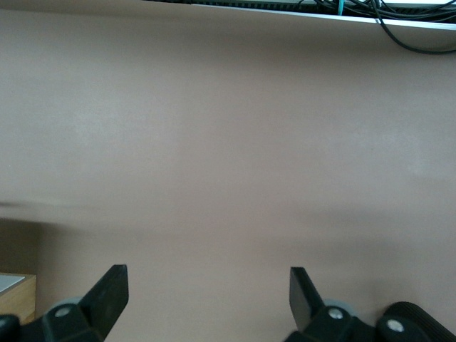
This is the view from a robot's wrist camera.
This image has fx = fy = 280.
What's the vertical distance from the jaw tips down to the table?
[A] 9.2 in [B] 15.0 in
[B] 15.0 in
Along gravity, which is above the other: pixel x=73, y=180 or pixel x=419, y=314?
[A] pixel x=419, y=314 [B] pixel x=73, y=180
[A] pixel x=419, y=314
